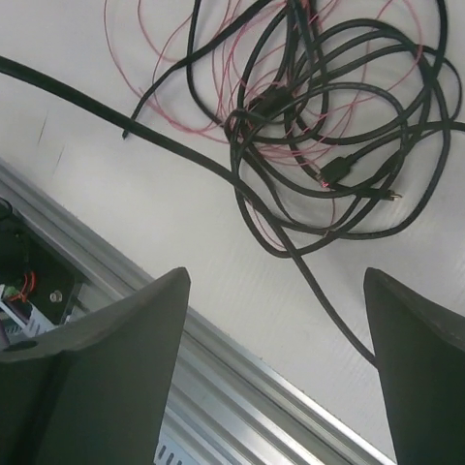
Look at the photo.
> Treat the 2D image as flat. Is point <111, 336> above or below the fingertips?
below
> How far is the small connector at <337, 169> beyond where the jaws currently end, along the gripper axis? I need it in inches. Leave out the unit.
5.7
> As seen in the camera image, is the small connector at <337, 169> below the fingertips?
no
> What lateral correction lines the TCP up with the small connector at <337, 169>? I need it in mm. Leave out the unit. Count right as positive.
48
